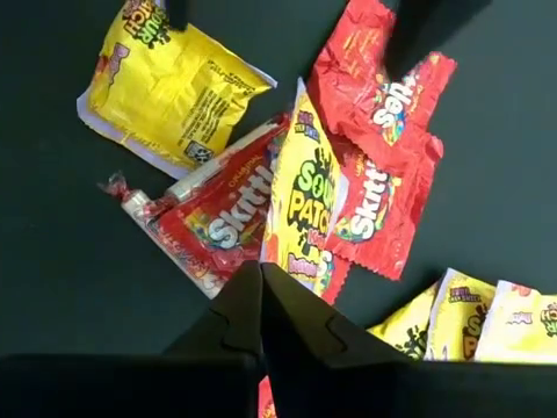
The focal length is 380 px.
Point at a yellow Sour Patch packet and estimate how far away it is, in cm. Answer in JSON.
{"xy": [525, 326], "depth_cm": 20.5}
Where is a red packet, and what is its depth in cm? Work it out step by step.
Location: (370, 108)
Edge pixels: (326, 45), (428, 119)
Span in pixels = √((428 - 326)² + (119 - 45)²) = 126 px
Physical span ≈ 7.1 cm
Depth = focal length · physical span / span in pixels = 380 · 7.1 / 126 = 21.4 cm
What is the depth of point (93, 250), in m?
0.177
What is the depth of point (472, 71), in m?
0.219
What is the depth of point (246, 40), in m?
0.190
